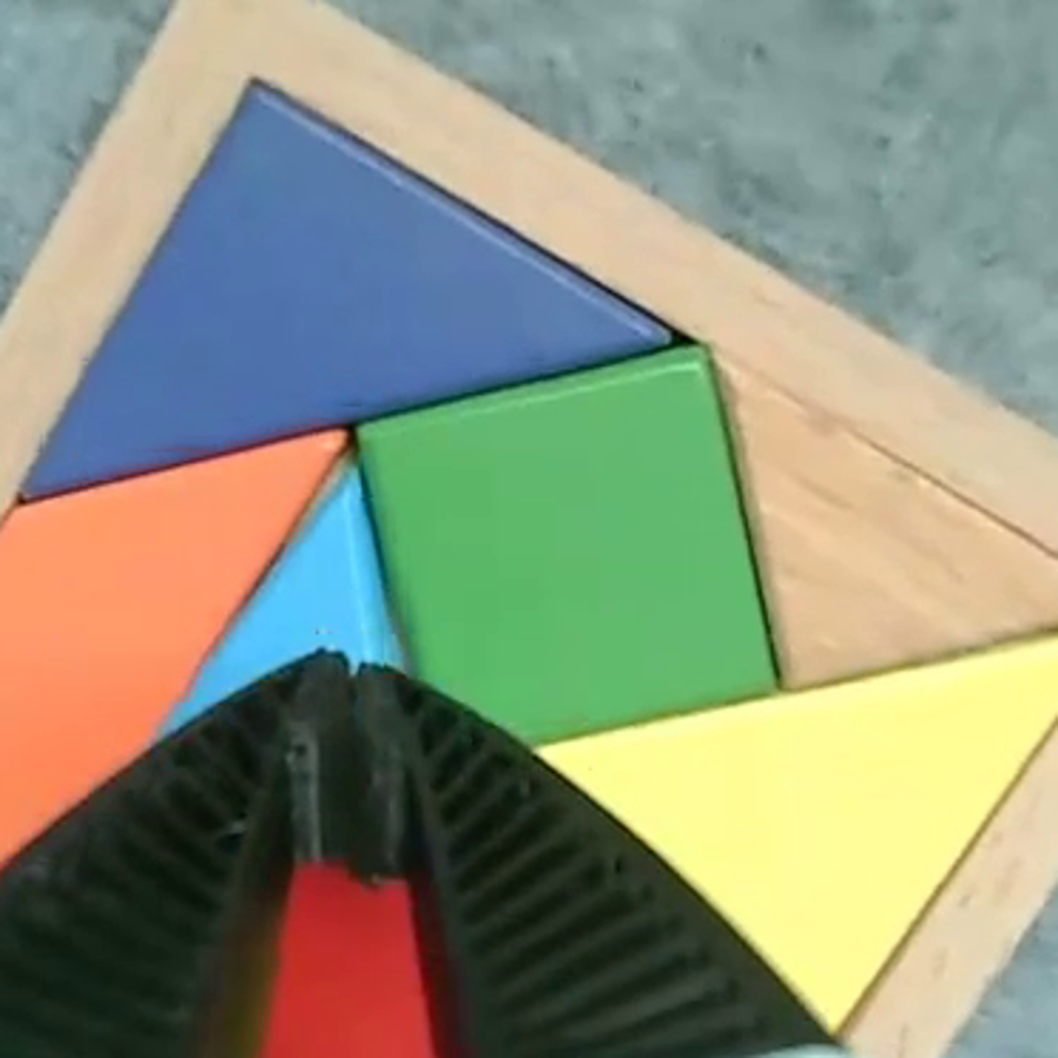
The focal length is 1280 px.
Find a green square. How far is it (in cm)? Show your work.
Location: (561, 524)
Edge pixels: (390, 594), (743, 516)
Size in pixels = sqrt((743 - 390)^2 + (594 - 516)^2) = 362 px
Actual size: about 3.6 cm
Distance = focal length * actual size / size in pixels = 1280 * 3.6 / 362 = 12.7 cm
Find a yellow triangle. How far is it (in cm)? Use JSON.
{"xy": [814, 809], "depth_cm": 13.1}
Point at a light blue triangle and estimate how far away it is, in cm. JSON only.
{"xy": [322, 601], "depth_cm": 13.2}
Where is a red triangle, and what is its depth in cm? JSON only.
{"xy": [345, 1050], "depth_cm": 13.6}
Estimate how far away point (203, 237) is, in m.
0.130
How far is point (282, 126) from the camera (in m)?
0.129
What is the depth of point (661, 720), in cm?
13.1
